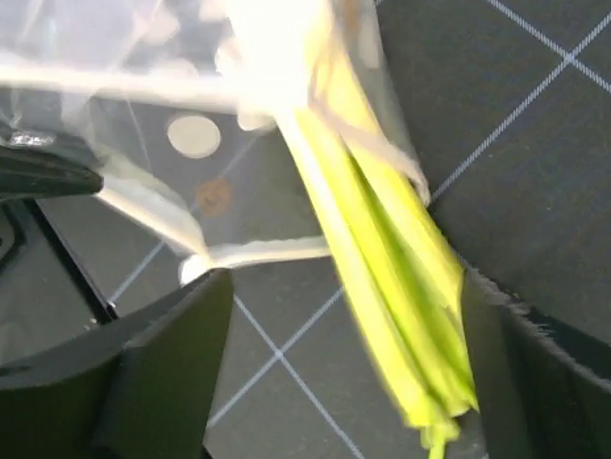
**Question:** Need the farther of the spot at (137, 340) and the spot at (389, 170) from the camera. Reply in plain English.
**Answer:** Depth comparison of the spot at (137, 340) and the spot at (389, 170): the farther is the spot at (389, 170).

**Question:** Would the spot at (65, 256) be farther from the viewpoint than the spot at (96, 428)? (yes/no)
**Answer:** yes

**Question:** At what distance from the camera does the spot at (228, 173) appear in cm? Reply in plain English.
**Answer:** The spot at (228, 173) has a depth from the camera of 31.4 centimeters.

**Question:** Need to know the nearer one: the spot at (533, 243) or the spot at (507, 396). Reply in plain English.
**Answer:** The nearer to the camera, of the spot at (533, 243) and the spot at (507, 396), is the spot at (507, 396).

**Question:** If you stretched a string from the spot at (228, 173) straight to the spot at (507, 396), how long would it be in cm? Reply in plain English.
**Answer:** The real-world distance between the spot at (228, 173) and the spot at (507, 396) is approximately 24.3 centimeters.

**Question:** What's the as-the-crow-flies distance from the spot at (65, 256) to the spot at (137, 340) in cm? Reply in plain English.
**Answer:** The segment joining the spot at (65, 256) and the spot at (137, 340) has a length of 30.5 centimeters.

